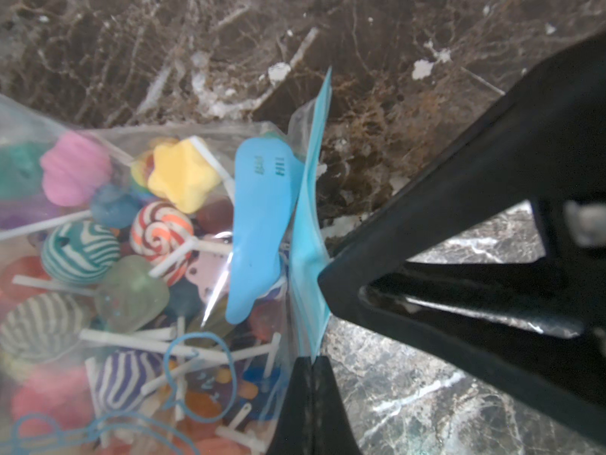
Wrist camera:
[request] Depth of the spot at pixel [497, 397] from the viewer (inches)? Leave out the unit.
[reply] 4.8
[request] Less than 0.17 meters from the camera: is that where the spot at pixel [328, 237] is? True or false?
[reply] True.
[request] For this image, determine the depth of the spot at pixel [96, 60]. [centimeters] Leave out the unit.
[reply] 9.9
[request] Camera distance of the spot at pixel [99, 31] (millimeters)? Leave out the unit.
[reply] 99
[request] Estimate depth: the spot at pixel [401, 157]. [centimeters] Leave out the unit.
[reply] 11.2
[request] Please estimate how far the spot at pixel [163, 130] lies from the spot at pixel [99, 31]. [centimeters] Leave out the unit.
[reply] 4.1
